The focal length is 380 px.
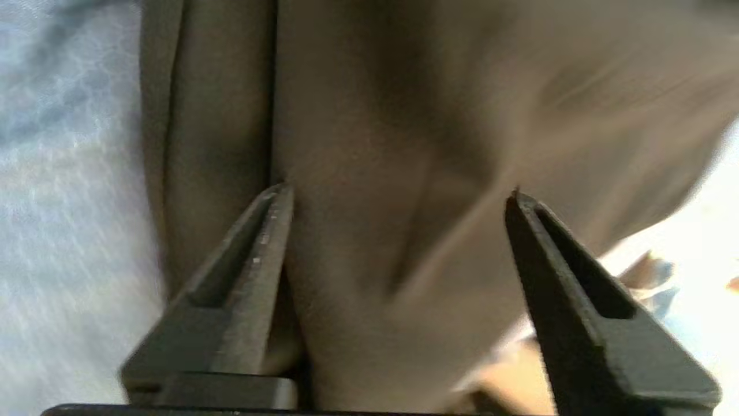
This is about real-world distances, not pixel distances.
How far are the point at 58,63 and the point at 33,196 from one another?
0.046 metres

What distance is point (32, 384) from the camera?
0.423 ft

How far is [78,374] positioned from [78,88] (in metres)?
0.102

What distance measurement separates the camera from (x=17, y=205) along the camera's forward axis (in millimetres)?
113

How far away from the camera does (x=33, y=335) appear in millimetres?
124

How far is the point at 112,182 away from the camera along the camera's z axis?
12.8 centimetres

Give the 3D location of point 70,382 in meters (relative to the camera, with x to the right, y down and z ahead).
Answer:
(-0.109, 0.063, 0.135)

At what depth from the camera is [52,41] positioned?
122 millimetres

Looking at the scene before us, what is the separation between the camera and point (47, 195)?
11.7 cm

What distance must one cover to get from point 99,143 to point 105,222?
2.7 centimetres

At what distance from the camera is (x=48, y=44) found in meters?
0.122

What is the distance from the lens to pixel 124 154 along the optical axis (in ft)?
0.419

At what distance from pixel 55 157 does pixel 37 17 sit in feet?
0.148

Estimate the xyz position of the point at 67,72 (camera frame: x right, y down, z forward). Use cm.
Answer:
(-10.3, -4.7, 12.6)

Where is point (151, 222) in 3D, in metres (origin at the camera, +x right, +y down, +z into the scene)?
(-0.080, 0.004, 0.137)

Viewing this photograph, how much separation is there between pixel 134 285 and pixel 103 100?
67 mm

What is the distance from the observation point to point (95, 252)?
0.421 feet
